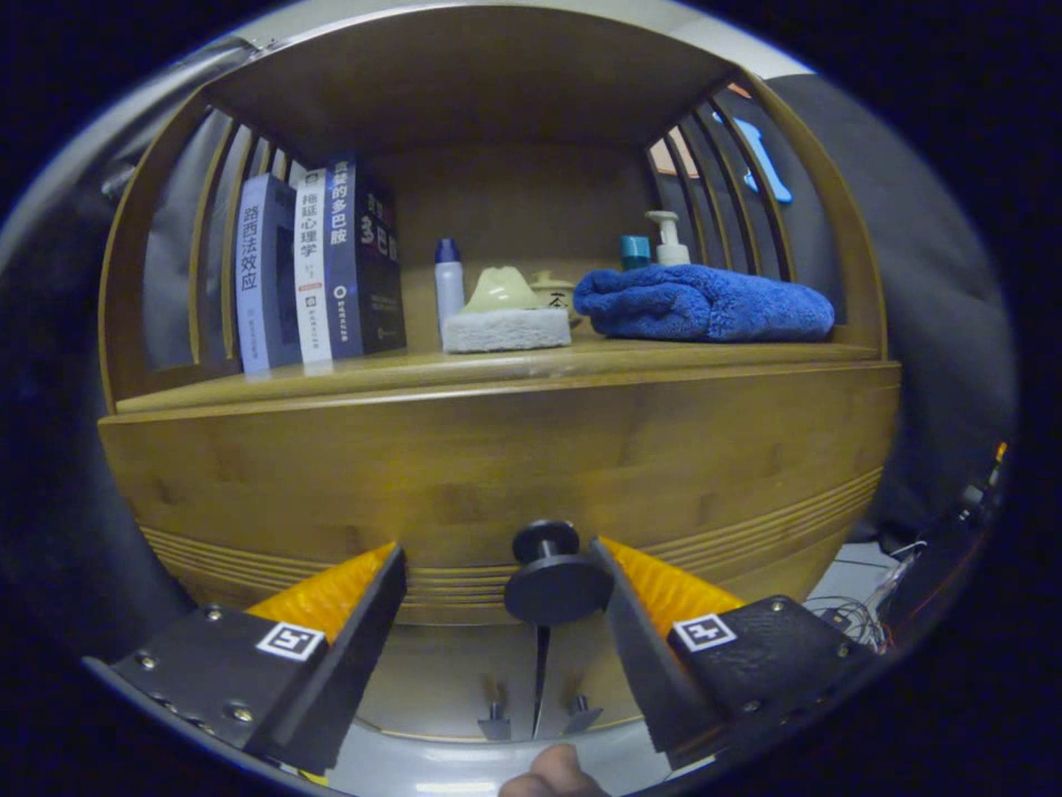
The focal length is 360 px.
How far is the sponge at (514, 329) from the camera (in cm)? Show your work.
Physical span ≈ 6.9 cm
Edges: (444, 332), (569, 327)
Span in pixels = √((569 − 444)² + (332 − 327)²) = 125 px
Depth = focal length × physical span / span in pixels = 360 × 6.9 / 125 = 19.9 cm
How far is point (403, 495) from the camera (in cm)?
13.3
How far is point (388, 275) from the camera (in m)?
0.40
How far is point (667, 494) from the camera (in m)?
0.14
